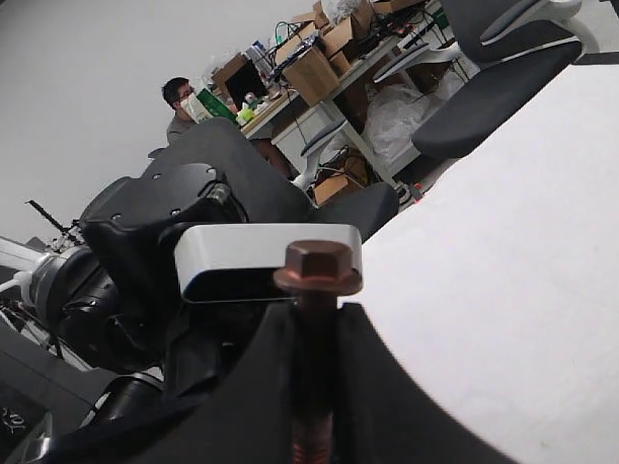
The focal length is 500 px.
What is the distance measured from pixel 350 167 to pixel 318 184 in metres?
0.191

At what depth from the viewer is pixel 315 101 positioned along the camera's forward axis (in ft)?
6.875

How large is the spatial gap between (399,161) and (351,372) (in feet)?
7.618

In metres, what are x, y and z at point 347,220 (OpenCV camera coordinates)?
(0.121, -0.037, 1.557)

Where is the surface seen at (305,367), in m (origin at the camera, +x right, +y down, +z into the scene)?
(-0.001, 0.029, 0.108)

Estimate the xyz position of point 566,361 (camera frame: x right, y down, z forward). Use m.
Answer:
(0.181, 0.091, 0.357)

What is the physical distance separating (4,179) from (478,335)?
3828 millimetres

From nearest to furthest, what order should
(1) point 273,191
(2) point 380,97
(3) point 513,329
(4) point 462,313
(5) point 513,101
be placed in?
(3) point 513,329, (4) point 462,313, (5) point 513,101, (1) point 273,191, (2) point 380,97

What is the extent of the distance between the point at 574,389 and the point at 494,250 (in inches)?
7.15

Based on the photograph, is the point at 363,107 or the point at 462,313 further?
the point at 363,107

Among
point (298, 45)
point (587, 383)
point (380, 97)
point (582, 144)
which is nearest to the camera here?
point (587, 383)

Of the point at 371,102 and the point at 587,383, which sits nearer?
the point at 587,383

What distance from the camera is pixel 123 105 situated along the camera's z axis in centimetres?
338.9

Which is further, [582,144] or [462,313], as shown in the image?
[582,144]

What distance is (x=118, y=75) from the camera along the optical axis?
3323 millimetres

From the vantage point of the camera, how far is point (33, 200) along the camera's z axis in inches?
140.03

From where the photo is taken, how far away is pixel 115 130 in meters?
3.435

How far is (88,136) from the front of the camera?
3433mm

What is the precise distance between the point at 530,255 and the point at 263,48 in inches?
117.85

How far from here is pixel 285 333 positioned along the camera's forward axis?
0.103 meters

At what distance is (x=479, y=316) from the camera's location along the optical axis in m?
0.446

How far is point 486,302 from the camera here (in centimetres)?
45.3

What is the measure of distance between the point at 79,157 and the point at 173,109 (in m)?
0.756
